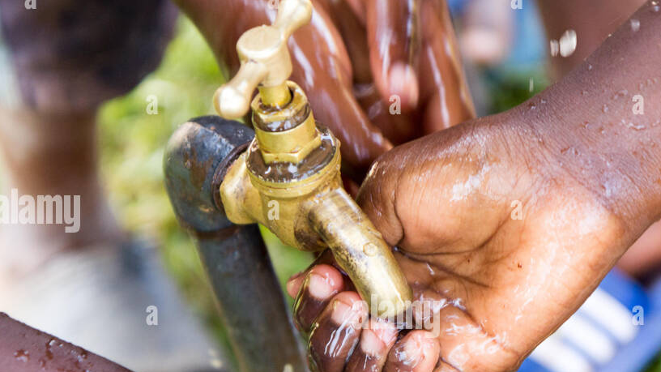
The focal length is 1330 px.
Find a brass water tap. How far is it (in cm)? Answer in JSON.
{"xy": [298, 165], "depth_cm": 44.1}
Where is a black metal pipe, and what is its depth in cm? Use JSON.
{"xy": [237, 267], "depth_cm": 52.0}
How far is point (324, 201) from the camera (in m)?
0.454
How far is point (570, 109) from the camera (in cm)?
49.2
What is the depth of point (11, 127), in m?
0.736
